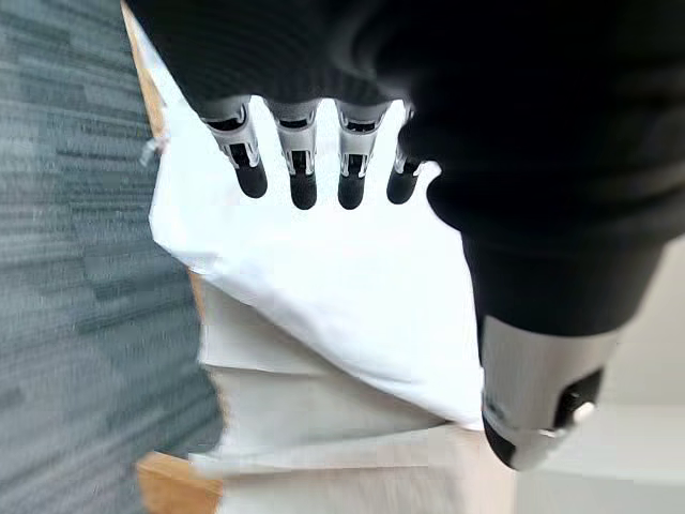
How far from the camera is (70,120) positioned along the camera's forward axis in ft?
1.922

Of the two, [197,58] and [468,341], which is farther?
[468,341]

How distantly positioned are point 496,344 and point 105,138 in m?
0.795

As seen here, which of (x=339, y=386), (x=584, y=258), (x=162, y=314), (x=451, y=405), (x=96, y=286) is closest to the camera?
(x=584, y=258)

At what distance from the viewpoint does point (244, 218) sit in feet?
1.128

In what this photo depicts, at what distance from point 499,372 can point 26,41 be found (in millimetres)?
834

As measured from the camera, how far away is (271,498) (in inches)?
17.68

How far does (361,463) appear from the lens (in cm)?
37.7

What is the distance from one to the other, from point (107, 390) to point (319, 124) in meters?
0.584

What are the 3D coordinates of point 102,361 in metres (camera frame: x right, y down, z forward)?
(-0.431, 0.149, 0.585)

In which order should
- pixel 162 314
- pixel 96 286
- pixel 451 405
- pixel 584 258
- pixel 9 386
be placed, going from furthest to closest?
pixel 162 314
pixel 96 286
pixel 9 386
pixel 451 405
pixel 584 258

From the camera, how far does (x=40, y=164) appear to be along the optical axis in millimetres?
540

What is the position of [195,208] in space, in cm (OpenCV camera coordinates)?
(-16.8, -7.4, 36.6)

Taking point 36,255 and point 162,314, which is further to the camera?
point 162,314

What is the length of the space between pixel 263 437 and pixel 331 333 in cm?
21.4

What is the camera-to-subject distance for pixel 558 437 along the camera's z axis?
0.281ft

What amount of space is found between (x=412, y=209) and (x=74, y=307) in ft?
1.904

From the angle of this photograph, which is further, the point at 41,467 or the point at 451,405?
the point at 41,467

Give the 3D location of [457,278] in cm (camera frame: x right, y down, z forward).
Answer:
(11.0, 0.3, 34.2)

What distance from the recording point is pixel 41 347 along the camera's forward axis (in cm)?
51.4

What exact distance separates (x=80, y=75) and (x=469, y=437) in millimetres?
855

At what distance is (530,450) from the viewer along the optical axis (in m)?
0.092

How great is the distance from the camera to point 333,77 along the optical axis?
0.233 ft
